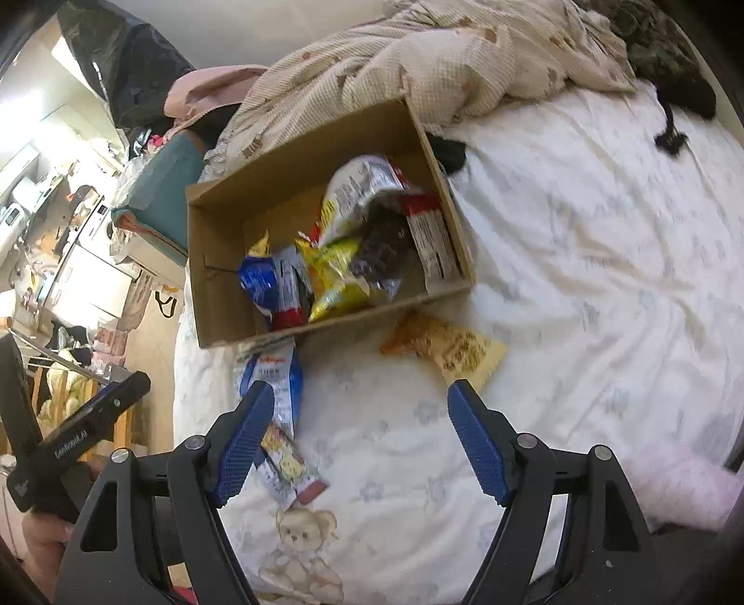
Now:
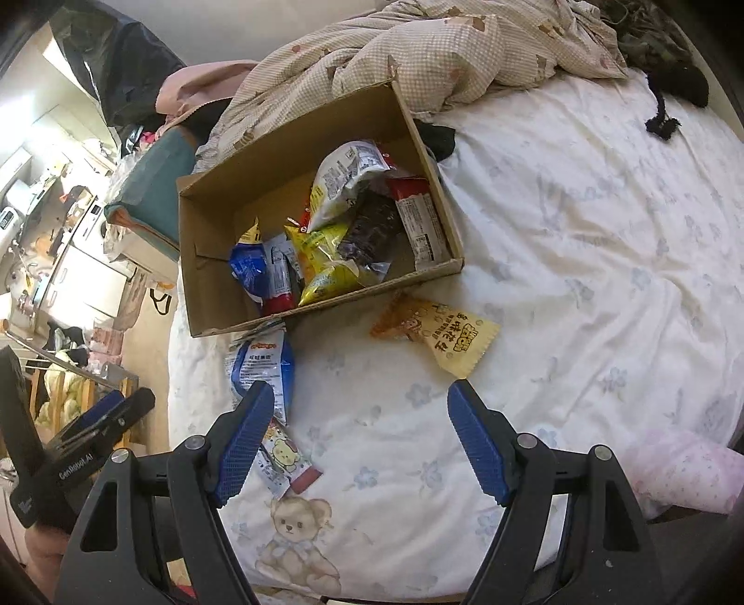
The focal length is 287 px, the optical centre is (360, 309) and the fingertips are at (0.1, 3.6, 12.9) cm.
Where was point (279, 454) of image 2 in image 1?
[286, 466]
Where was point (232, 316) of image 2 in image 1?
[240, 327]
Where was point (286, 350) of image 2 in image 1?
[295, 364]
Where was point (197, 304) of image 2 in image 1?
[205, 315]
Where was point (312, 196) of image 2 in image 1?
[323, 210]
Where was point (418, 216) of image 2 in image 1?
[429, 233]
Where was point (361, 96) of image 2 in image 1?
[375, 111]
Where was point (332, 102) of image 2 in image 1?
[343, 114]
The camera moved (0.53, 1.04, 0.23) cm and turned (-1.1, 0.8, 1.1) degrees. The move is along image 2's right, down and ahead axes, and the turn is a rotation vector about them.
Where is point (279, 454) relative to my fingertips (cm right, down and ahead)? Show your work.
In image 1: (286, 466)
Lens distortion: too large to triangulate
Depth ~ 25.2 cm
Right of the camera ~ -8.1 cm
Down from the camera ~ 14.4 cm
Offset = (right, down, depth) - fingertips = (-8.1, 14.4, 25.2) - (0.1, 3.6, 12.9) = (-8.2, 10.8, 12.3) cm
Between the fingers? no
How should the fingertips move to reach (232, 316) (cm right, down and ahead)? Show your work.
In image 1: (240, 327)
Lens distortion: small
Without the rotation = (240, 327) rotated by (1.1, -0.8, -1.1) degrees = (236, 324)
Shift in y = 324 - 316 = 8 px, too small to triangulate
Depth ~ 33.6 cm
Right of the camera ~ -16.1 cm
Down from the camera ~ 0.8 cm
Offset = (right, down, depth) - fingertips = (-16.1, 0.8, 33.6) - (0.1, 3.6, 12.9) = (-16.2, -2.8, 20.7) cm
Between the fingers? no
